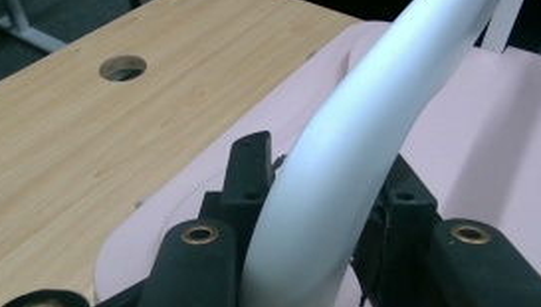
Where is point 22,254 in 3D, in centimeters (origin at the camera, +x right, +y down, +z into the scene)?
(-17.6, 7.2, 30.4)

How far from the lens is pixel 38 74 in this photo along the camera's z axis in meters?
0.460

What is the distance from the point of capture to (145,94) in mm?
438

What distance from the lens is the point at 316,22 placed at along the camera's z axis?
0.546m

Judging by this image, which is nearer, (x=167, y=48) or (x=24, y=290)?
(x=24, y=290)

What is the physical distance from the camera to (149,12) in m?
0.554

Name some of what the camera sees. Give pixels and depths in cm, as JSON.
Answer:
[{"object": "handle", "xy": [335, 171], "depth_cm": 7.2}]

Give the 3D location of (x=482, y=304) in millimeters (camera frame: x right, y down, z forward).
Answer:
(30, 21, 59)

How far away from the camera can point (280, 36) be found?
1.712ft

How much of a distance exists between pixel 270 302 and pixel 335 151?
0.096ft

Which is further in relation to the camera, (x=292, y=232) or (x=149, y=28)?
(x=149, y=28)

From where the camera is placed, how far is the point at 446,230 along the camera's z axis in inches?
3.04

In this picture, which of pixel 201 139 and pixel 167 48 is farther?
pixel 167 48

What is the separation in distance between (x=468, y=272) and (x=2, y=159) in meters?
0.401

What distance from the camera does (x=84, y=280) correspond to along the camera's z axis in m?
0.290

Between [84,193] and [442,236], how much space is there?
1.064 ft

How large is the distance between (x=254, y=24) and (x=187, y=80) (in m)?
0.135

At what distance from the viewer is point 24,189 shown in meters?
0.347
